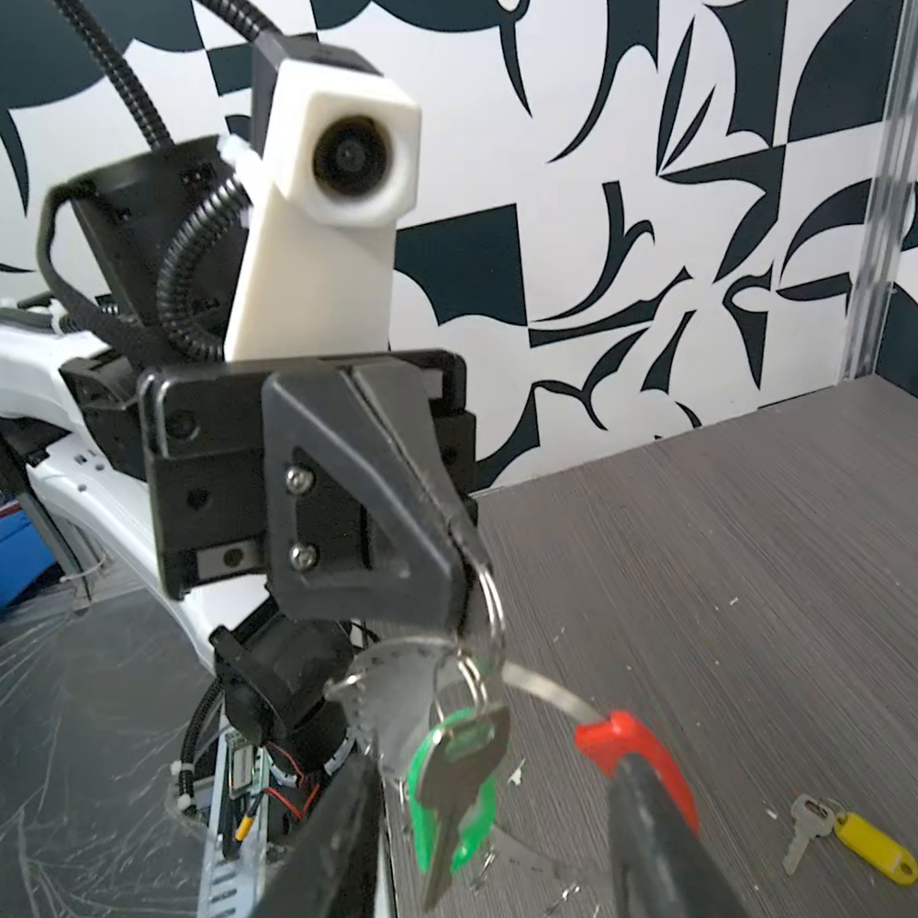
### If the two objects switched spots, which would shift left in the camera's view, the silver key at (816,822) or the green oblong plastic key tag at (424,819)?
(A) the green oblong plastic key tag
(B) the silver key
B

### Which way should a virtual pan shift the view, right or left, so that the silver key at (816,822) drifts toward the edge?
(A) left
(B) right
A

